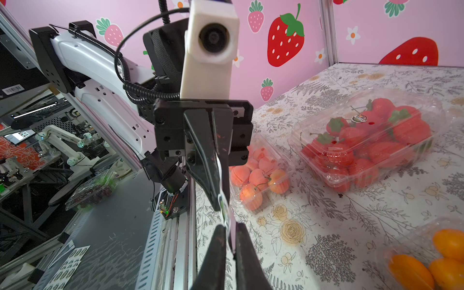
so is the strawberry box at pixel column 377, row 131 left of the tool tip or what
no
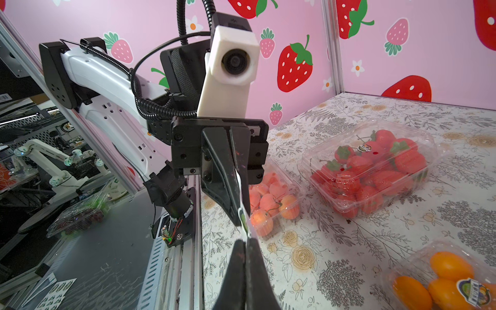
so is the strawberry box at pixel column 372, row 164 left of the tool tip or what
no
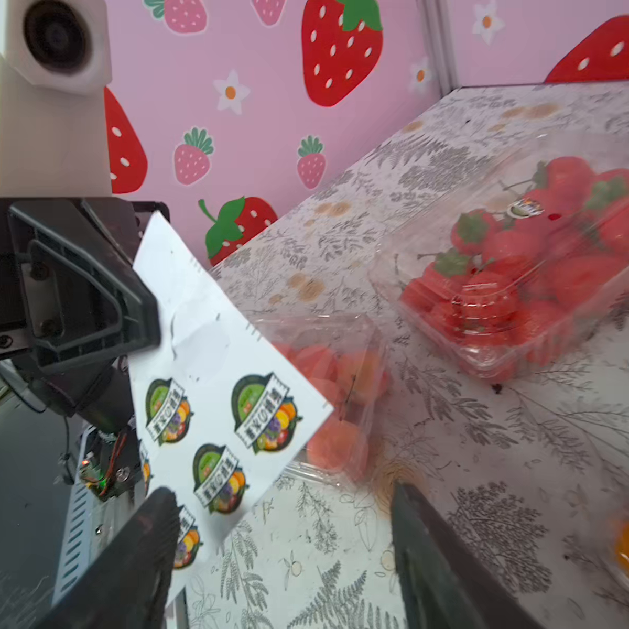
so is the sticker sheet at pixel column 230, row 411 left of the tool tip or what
yes
